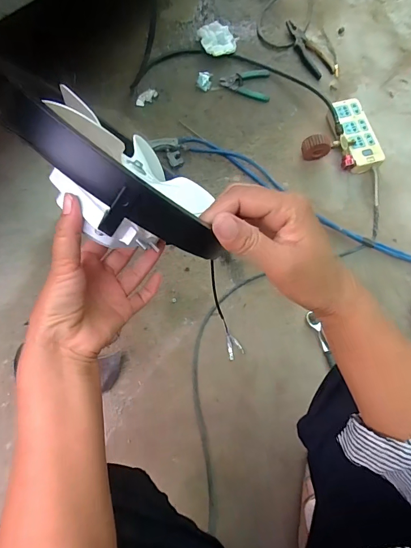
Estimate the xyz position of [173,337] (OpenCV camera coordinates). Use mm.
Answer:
(-63, 125, 714)

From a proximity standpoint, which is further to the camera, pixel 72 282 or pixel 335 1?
pixel 335 1

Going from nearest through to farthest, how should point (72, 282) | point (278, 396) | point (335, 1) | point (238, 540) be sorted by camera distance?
point (72, 282) < point (238, 540) < point (278, 396) < point (335, 1)

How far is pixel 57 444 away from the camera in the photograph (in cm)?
27.0

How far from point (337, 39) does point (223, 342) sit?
85.5cm

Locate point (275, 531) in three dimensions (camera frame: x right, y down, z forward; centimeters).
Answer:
(12.0, 44.1, 61.8)

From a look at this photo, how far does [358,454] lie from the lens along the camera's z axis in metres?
0.31

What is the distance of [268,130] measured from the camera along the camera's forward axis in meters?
0.88

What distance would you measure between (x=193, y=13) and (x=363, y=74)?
471mm

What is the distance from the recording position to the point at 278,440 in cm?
67.8

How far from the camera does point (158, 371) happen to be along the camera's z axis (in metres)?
0.69

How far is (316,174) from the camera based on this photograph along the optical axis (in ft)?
2.78

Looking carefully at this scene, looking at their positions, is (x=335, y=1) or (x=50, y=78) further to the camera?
(x=335, y=1)

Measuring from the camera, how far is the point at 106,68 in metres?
0.83

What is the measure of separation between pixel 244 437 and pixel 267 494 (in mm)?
100

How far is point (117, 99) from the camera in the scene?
0.86 meters

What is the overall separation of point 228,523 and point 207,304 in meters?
0.38

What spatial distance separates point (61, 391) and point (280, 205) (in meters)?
0.22

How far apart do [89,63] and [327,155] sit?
578mm

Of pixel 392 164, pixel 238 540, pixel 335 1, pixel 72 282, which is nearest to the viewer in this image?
pixel 72 282

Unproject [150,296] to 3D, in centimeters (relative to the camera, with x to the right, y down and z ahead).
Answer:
(-5.7, 2.3, 37.4)

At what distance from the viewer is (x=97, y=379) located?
0.987 ft

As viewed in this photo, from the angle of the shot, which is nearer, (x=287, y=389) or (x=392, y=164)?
(x=287, y=389)
